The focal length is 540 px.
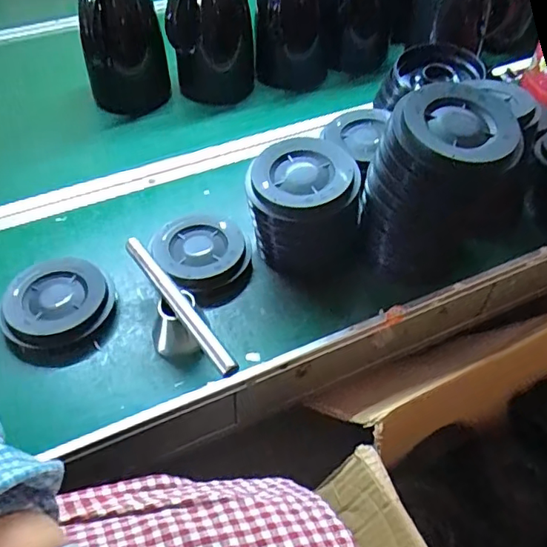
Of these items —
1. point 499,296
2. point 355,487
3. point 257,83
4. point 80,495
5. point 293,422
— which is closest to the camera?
point 80,495

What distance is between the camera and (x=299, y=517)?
38.3cm

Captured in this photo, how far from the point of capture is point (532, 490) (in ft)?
2.281

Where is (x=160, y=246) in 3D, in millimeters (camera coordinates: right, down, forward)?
(-136, -32, 647)

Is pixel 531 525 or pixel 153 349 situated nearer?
pixel 153 349

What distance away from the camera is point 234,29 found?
0.943m

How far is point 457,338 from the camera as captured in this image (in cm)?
83.3

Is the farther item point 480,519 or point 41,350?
point 480,519

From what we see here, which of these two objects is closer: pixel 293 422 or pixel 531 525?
pixel 531 525

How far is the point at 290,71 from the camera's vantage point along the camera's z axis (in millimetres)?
1026

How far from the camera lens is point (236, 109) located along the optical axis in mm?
887

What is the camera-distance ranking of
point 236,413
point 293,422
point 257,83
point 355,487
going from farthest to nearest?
point 257,83 > point 293,422 > point 236,413 > point 355,487

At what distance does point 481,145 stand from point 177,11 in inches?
22.00

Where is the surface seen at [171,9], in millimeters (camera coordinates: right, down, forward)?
(-158, -409, 829)

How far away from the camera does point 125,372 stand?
0.557 metres

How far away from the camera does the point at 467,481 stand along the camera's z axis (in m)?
0.705

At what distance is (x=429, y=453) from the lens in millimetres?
715

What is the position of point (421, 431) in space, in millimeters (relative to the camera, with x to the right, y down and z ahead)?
(186, 200, 691)

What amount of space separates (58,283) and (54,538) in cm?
38.4

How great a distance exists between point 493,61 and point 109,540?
977 mm

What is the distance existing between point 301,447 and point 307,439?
1.6 centimetres

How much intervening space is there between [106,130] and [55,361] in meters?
0.446

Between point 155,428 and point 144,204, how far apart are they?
31.1cm
